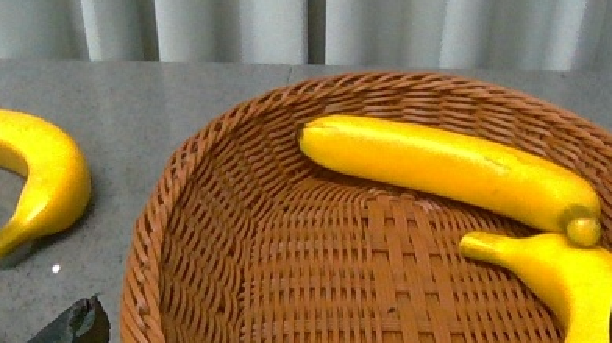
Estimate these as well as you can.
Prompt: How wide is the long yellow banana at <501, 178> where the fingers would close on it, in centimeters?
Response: approximately 3.7 centimeters

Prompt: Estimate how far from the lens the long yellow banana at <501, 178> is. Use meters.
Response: approximately 0.341 meters

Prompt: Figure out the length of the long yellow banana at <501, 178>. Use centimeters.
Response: approximately 17.8 centimeters

